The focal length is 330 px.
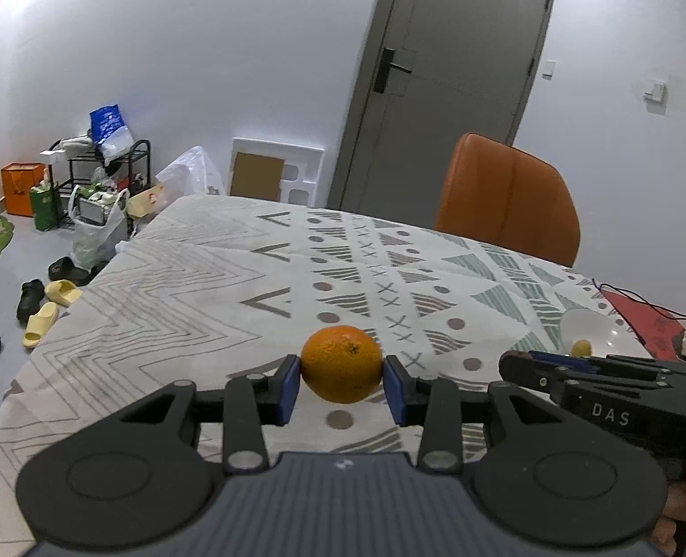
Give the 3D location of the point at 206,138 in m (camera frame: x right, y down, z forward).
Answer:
(-0.689, -0.713, 1.478)

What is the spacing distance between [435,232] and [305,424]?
0.381 meters

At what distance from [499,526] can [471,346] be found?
267 millimetres

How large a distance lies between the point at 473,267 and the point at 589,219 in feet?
3.268

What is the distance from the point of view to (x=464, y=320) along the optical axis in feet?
1.029

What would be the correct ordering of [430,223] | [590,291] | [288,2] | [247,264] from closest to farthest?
[247,264], [590,291], [288,2], [430,223]

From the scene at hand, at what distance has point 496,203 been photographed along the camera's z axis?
74.0cm

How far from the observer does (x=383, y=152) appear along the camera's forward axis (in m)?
1.585

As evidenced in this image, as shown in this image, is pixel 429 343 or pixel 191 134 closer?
pixel 429 343

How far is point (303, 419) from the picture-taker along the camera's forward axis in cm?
19.8

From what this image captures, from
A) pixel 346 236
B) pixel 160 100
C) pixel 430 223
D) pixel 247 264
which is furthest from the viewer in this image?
pixel 430 223

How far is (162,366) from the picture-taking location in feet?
0.650

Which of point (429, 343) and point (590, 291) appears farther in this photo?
point (590, 291)

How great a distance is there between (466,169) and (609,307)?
412 millimetres

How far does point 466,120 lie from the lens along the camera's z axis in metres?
1.490

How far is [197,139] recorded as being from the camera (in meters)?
1.475

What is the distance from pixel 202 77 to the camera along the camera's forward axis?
1299mm

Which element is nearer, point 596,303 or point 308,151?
point 596,303

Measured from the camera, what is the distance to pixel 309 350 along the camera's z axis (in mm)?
153

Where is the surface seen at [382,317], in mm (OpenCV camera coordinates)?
(35, 35, 296)

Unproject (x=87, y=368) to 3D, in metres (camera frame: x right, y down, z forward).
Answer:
(-0.178, 0.062, 0.175)

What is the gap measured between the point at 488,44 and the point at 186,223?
1701 millimetres

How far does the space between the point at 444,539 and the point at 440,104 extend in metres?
1.743
